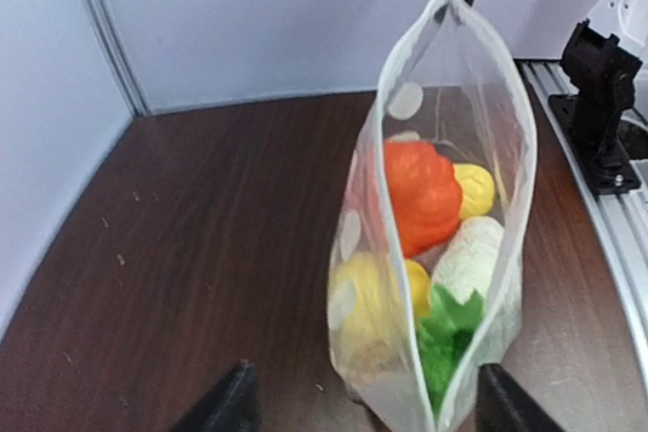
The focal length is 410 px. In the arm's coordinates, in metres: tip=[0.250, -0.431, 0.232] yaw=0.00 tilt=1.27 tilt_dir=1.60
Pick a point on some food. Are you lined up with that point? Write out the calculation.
Food: pixel (424, 191)
Going straight down, the gripper lands: below the image
Offset right in the image ≈ 0.027 m
Offset up in the image ≈ 0.146 m
Image right, in the arm's axes = (cos(yaw), sin(yaw)) = (cos(0.00), sin(0.00)) = (1.000, 0.000)
Image up, in the arm's axes = (-sin(yaw), cos(yaw)) = (0.000, 1.000)
Move = offset right · image right + offset up · image up = 0.027 · (1.000, 0.000) + 0.146 · (0.000, 1.000) = (0.027, 0.146) m
New position = tip + move = (0.250, -0.431) + (0.027, 0.146) = (0.277, -0.285) m
Distance to move = √(0.027² + 0.146²) = 0.148 m
Lined up (within 0.02 m)? 0.148 ≥ 0.02, so no
